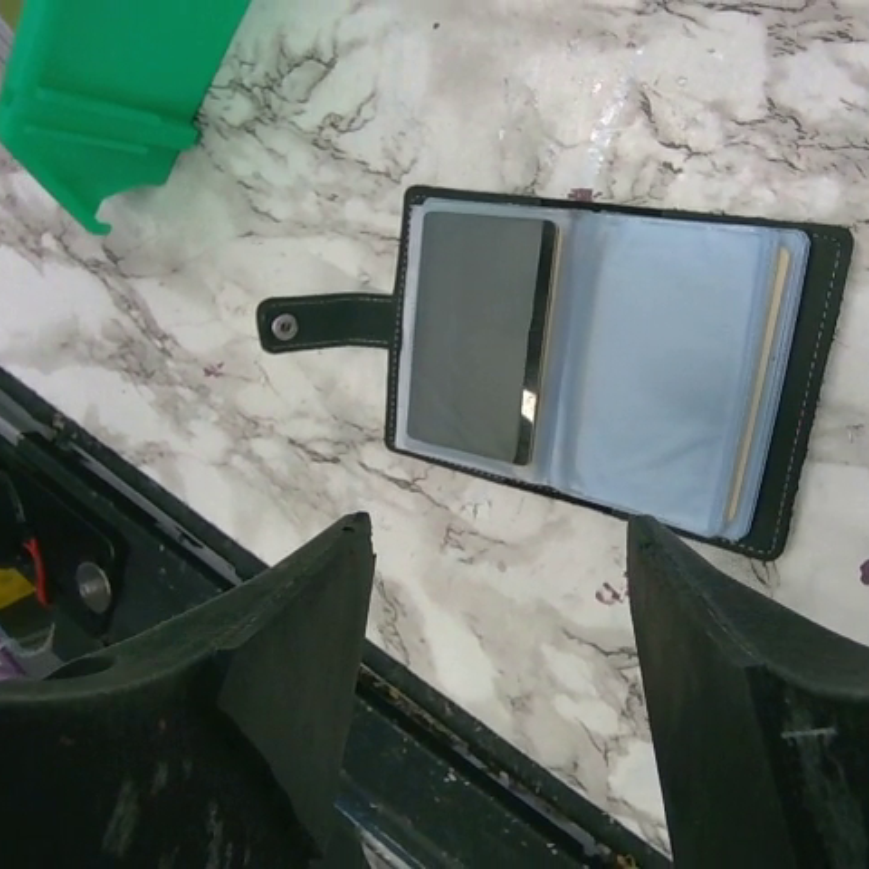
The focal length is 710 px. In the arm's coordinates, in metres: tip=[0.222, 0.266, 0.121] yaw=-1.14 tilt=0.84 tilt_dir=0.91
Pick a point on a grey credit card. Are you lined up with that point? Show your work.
Grey credit card: at (486, 267)
Spot straight below the gripper: (644, 460)
Gap right in the picture ~ -0.058 m
Gap up in the picture ~ 0.065 m
Picture right, in the arm's axes = (cos(yaw), sin(yaw)) = (cos(-1.14), sin(-1.14)) = (0.418, -0.909)
Picture up, in the arm's axes = (-sin(yaw), cos(yaw)) = (0.909, 0.418)
Move = gap right * picture right + gap up * picture up = -0.058 * (0.418, -0.909) + 0.065 * (0.909, 0.418) = (0.035, 0.080) m
New position = tip + move = (0.222, 0.266) + (0.035, 0.080) = (0.257, 0.346) m
Distance to move = sqrt(0.035**2 + 0.080**2) = 0.087 m
Lined up (within 0.02 m)? 0.087 >= 0.02, so no
